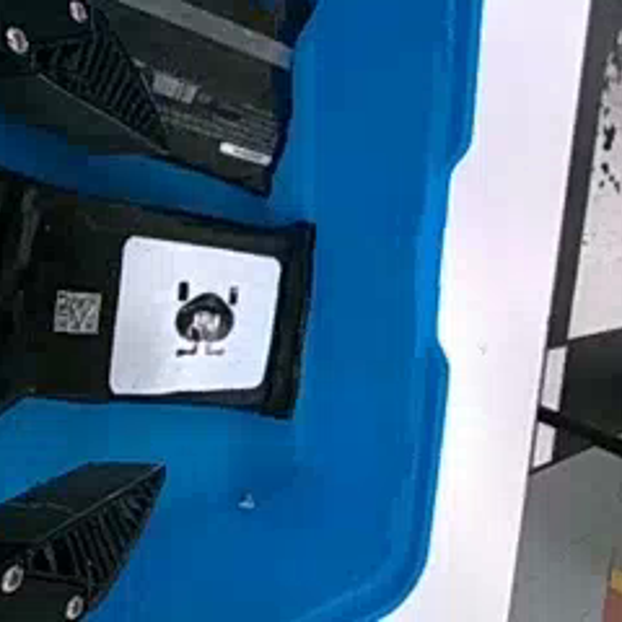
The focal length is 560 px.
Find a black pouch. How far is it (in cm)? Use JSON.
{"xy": [117, 301], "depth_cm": 19.4}
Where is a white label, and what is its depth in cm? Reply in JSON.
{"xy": [198, 291], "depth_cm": 21.2}
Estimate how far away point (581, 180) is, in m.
1.678
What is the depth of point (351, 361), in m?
0.261
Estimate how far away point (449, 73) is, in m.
0.212
